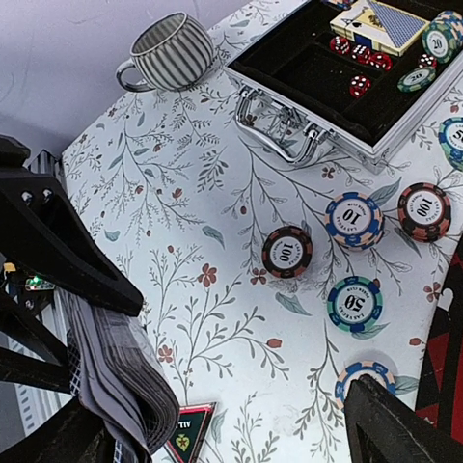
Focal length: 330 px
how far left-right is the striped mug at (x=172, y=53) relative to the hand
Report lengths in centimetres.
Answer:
left 6.3
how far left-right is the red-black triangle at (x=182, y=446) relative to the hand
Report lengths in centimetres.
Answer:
left 3.5
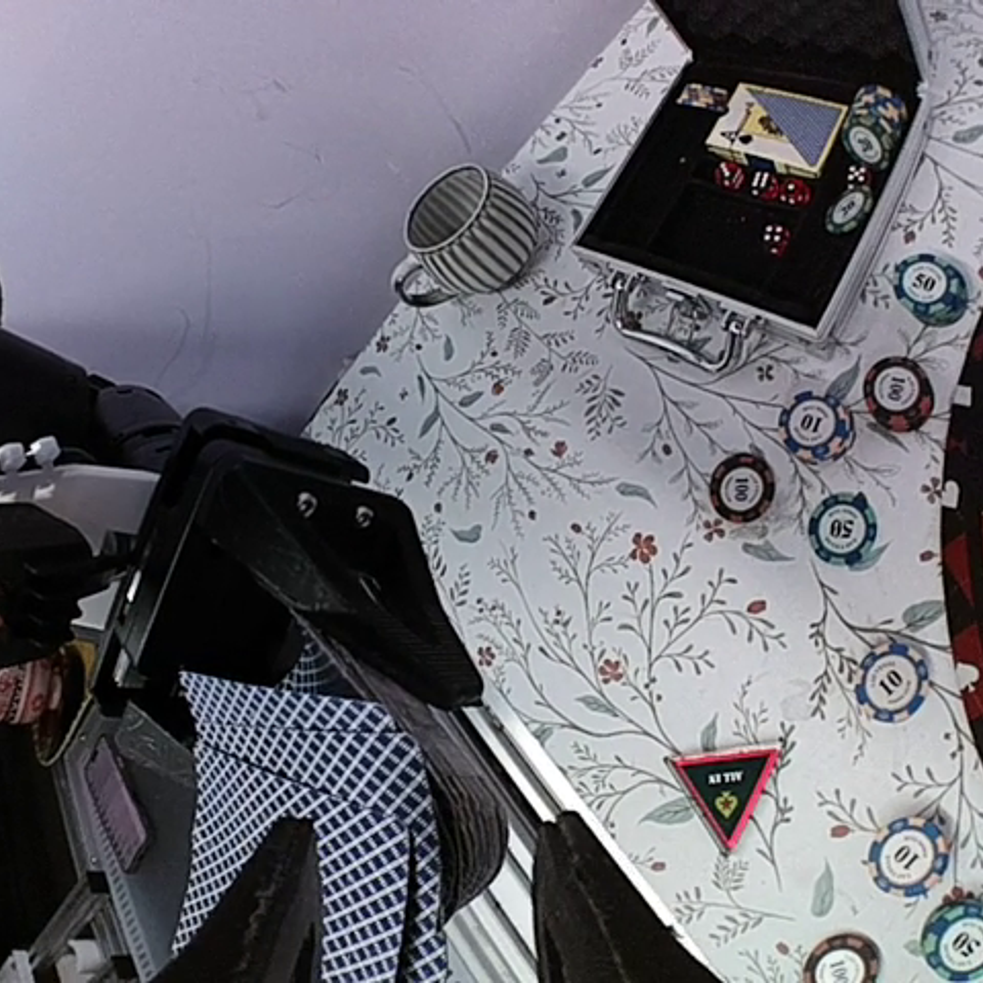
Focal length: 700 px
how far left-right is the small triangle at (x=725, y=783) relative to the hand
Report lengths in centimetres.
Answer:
right 16.5
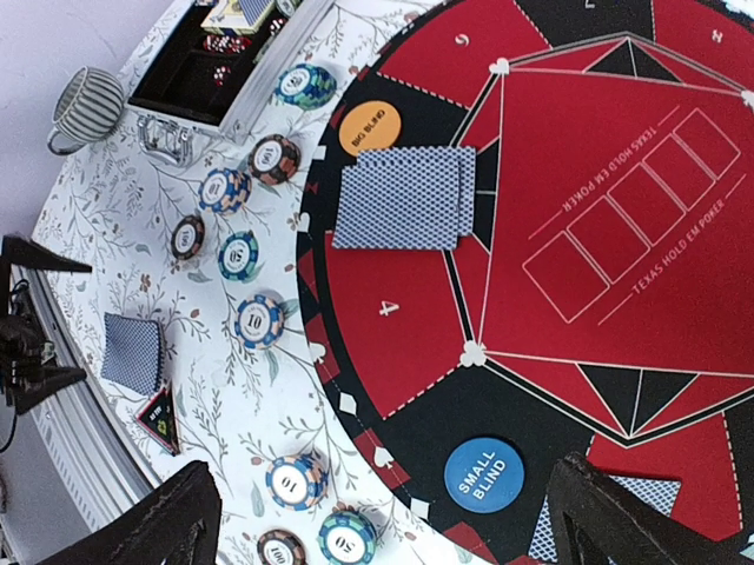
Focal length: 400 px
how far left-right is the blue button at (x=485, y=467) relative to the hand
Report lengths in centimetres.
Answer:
right 6.2
